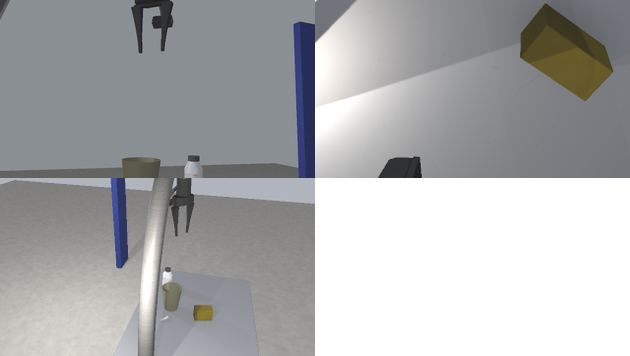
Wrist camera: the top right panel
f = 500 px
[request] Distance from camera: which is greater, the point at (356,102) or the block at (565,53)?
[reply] the point at (356,102)
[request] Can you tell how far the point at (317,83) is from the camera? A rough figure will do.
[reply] 528 millimetres
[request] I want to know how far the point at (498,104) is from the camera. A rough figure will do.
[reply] 521 millimetres
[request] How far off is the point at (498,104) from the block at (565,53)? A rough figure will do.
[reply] 119 millimetres
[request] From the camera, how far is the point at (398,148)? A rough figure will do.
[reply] 561 millimetres
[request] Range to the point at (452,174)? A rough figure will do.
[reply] 573 millimetres
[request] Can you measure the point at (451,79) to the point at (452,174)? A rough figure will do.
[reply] 123 millimetres
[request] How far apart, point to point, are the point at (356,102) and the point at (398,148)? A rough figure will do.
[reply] 71 millimetres
